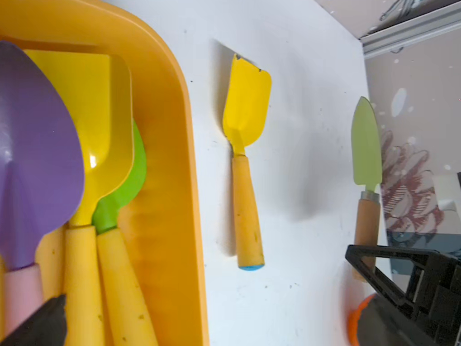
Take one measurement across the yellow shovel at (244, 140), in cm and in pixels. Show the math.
True size ≈ 19.8 cm
Opposite edges: (240, 268), (248, 61)
Size in pixels = √((248 − 240)² + (268 − 61)²) = 207 px
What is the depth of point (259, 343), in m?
0.31
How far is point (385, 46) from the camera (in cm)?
73.9
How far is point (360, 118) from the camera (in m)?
0.32
